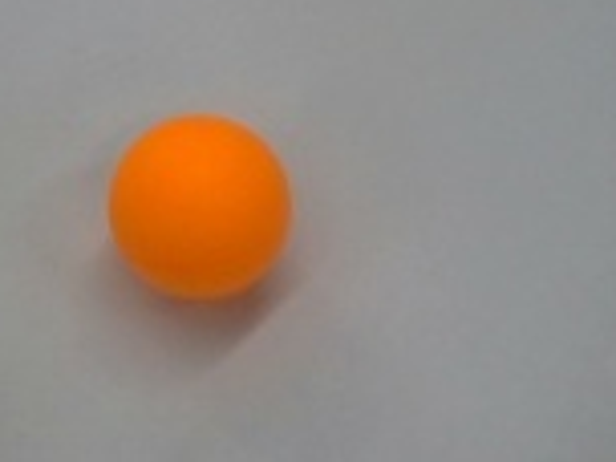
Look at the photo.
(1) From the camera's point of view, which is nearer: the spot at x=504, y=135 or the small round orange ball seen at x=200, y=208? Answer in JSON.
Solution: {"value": "small round orange ball seen at x=200, y=208"}
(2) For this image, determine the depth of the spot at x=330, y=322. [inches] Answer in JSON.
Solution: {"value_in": 8.2}
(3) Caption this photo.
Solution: A lone orange ball casts a soft shadow on a plain grey surface.
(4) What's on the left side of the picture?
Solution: It's a plain, round orange ball.
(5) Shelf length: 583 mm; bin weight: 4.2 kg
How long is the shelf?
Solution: 583 mm
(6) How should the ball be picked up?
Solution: Gently, gripping both sides evenly
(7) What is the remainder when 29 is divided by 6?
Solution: 5
